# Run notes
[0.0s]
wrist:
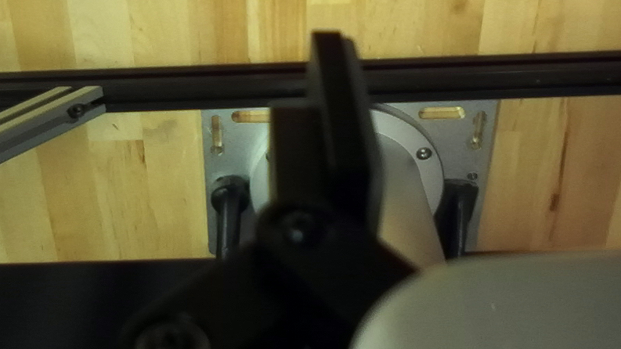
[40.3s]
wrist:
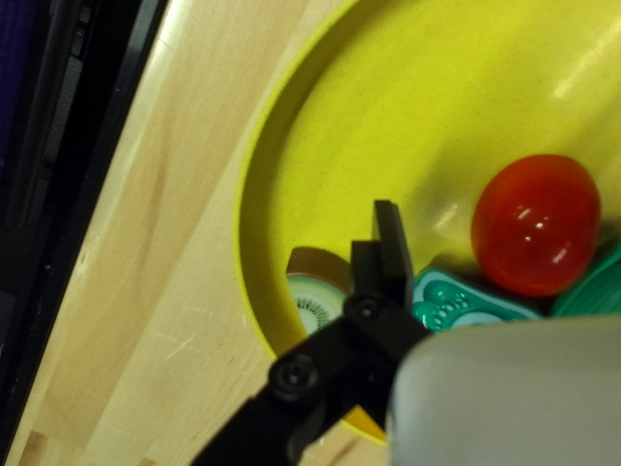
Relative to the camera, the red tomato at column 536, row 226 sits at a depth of 16.2cm.
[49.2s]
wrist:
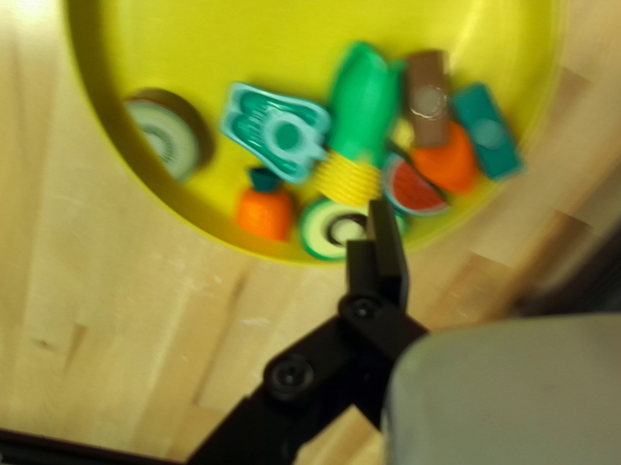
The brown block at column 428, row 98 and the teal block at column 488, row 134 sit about 4.2cm from each other.
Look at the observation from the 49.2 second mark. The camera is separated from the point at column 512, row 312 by 36.7cm.
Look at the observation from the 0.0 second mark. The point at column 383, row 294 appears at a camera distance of 9.6cm.
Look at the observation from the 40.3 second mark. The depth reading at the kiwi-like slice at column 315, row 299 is 19.3cm.
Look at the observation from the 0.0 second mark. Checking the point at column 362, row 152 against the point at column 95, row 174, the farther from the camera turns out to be the point at column 95, row 174.
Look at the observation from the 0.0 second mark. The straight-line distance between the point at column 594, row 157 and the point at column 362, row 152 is 48.9cm.
